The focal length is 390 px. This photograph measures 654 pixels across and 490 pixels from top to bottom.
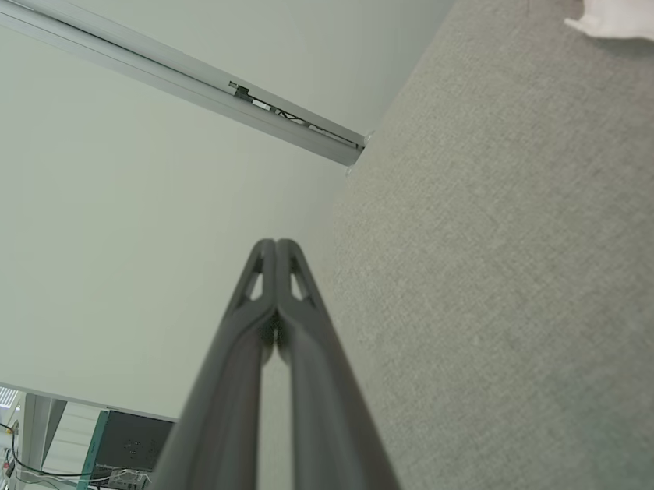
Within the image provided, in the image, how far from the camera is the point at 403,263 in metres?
0.26

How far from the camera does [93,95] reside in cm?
57.8

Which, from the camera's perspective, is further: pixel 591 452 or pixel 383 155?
pixel 383 155

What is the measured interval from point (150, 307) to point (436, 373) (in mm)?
814

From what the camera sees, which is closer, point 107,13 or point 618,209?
point 618,209

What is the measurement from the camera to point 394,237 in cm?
28.1

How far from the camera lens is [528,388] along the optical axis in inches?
6.50

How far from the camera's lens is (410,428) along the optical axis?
21.0cm

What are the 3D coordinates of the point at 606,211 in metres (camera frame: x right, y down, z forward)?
(0.109, -0.013, 0.160)

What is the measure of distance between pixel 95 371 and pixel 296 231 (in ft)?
2.27

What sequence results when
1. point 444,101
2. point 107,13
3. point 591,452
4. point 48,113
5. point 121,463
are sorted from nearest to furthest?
point 591,452
point 444,101
point 107,13
point 48,113
point 121,463

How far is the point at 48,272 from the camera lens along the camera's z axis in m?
0.76

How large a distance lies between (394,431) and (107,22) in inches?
25.40

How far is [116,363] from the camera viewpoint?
964 millimetres

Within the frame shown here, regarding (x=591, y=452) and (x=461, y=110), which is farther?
(x=461, y=110)

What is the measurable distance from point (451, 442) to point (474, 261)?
88 mm

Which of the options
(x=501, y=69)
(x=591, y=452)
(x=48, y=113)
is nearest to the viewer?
(x=591, y=452)

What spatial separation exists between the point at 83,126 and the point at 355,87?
47.1 cm

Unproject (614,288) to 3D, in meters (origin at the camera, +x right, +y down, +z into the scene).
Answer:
(0.104, 0.016, 0.149)

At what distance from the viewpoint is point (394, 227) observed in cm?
28.6

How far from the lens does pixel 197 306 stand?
0.88 metres

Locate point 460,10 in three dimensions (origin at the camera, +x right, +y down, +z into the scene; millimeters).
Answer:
(111, -197, 323)

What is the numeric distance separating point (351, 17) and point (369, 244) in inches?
17.21
